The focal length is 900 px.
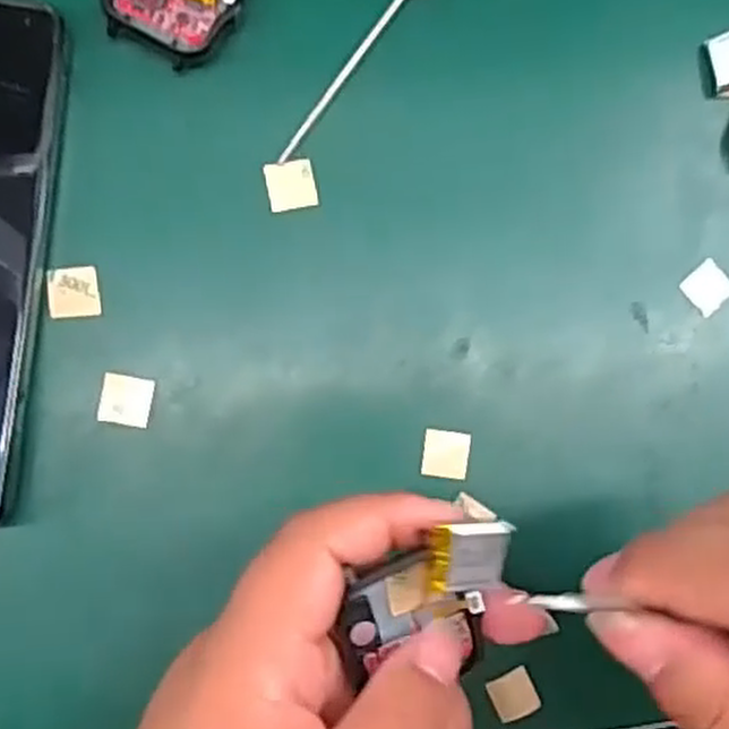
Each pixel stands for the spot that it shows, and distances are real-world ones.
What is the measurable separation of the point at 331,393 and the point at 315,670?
0.358 feet

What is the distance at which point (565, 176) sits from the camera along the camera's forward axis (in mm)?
308

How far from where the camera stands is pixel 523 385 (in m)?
0.304

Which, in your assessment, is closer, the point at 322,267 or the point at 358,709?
the point at 358,709

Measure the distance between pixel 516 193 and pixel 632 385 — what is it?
0.254ft

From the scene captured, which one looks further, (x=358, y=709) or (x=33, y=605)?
(x=33, y=605)

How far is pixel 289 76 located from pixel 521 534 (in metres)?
0.172

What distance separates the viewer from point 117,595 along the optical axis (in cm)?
29.4

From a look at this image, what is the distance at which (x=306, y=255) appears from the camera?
0.304 meters

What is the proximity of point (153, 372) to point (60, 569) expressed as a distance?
0.229 ft

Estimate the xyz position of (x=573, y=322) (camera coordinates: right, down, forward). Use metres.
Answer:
(0.072, -0.015, 0.305)

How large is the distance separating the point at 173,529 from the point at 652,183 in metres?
0.201

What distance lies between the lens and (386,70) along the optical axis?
1.006 feet

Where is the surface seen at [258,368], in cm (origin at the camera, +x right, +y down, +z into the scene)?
(-3.4, 0.2, 29.9)

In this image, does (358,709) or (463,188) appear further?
(463,188)

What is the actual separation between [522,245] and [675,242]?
55mm

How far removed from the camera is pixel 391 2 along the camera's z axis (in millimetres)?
306

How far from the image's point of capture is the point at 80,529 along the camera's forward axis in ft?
0.967

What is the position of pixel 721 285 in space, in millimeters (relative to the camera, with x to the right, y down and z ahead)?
(126, -28, 309)

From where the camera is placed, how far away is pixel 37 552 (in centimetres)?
29.4

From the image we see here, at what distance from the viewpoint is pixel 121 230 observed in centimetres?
30.2
